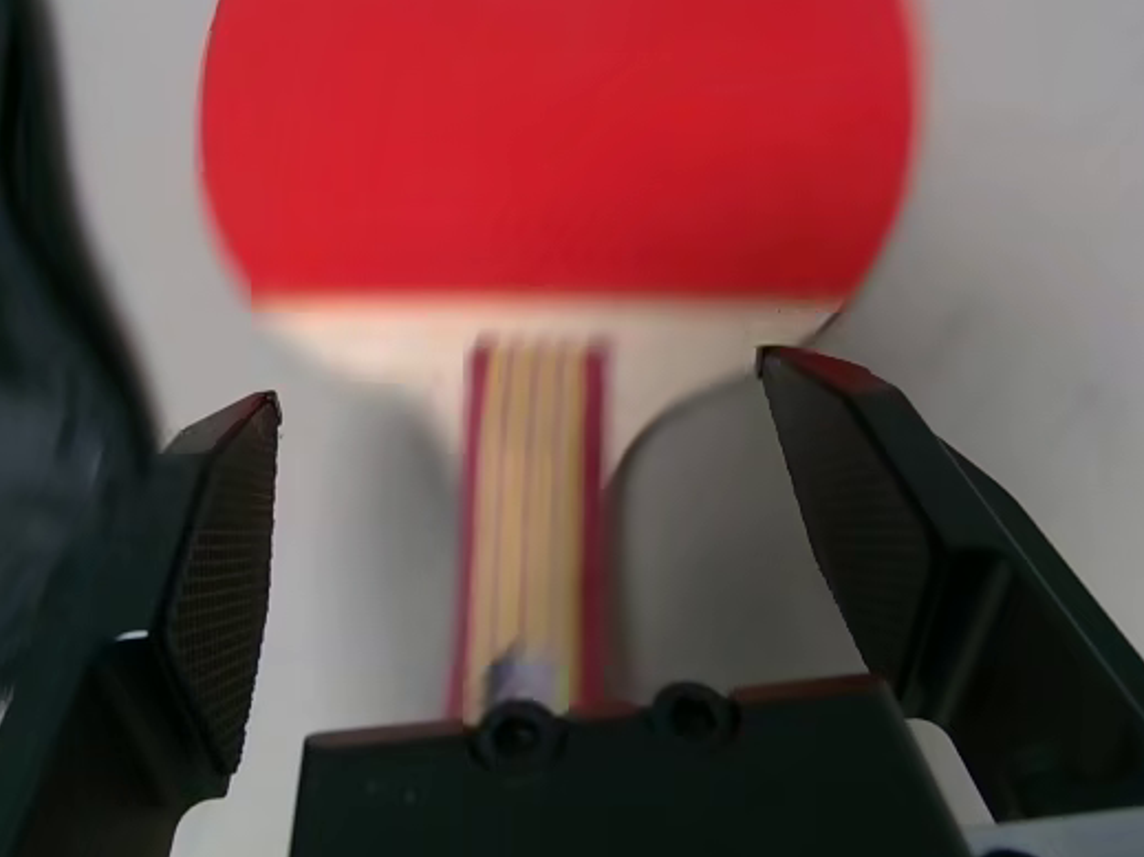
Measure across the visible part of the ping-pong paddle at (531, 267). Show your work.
Physical span ~ 13.2 cm
Opposite edges: (239, 267), (867, 267)
Apparent span = 867 - 239 = 628 px
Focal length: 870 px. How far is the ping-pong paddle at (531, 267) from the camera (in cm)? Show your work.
Distance = focal length * physical span / apparent span = 870 * 13.2 / 628 = 18.3 cm
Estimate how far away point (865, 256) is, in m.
0.177
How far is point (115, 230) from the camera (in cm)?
19.0
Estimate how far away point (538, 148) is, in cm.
18.7
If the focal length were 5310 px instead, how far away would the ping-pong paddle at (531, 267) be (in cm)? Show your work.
Distance = focal length * physical span / apparent span = 5310 * 13.2 / 628 = 111.6 cm
